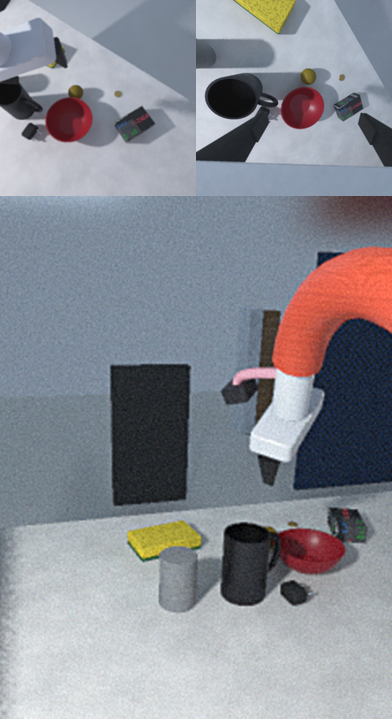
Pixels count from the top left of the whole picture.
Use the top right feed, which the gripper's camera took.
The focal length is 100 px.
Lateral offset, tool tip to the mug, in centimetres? Left by 17.0 centimeters
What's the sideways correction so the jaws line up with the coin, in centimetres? Right by 8.6 centimeters
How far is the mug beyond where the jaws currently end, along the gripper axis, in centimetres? About 11.6 centimeters
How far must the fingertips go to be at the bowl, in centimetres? About 18.5 centimeters
